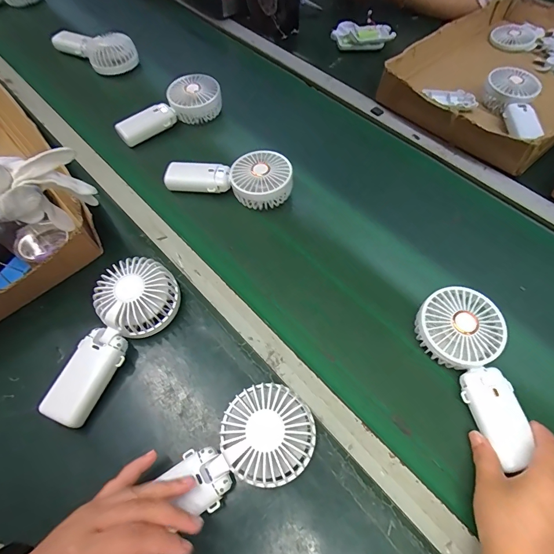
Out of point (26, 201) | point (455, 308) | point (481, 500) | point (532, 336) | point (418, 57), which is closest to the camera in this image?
point (481, 500)

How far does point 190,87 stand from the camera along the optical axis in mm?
589

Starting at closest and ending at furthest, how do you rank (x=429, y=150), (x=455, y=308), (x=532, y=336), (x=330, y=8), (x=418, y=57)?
(x=455, y=308), (x=532, y=336), (x=429, y=150), (x=418, y=57), (x=330, y=8)

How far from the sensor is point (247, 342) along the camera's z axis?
1.320ft

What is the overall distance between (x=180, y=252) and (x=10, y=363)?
221 millimetres

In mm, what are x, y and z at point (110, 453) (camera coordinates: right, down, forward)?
(-165, 175, 350)

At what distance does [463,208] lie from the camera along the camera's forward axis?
519 millimetres

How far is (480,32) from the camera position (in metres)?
0.766

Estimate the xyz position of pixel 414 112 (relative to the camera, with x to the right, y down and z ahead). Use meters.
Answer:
(0.232, -0.278, 0.596)

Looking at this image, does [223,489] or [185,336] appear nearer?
[223,489]

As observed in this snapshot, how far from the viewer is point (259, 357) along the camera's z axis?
1.284 feet

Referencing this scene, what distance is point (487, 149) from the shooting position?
548 millimetres

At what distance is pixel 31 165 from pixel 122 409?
0.256 meters

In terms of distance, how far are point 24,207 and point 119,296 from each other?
11.9cm

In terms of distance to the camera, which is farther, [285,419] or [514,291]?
[514,291]

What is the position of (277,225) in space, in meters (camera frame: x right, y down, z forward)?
(0.001, -0.074, 0.500)

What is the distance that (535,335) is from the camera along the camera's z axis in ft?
1.447

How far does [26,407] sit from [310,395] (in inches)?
11.32

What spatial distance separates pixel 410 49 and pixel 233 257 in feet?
1.808

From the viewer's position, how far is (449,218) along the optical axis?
1.703ft

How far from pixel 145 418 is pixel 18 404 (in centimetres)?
12.9

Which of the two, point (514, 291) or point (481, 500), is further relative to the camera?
point (514, 291)

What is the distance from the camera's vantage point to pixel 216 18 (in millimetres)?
770
